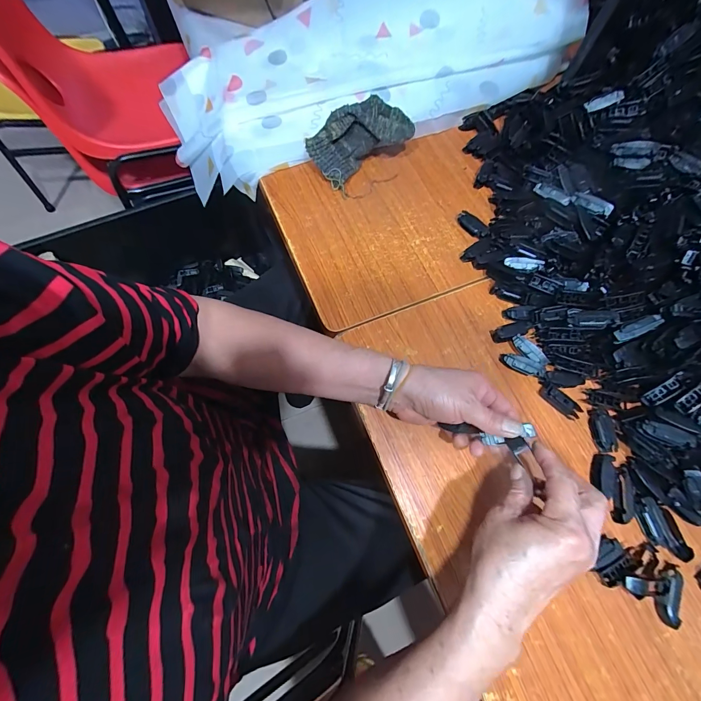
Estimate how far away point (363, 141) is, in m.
0.439
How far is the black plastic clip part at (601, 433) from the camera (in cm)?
37.5
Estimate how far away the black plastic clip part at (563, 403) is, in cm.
38.8
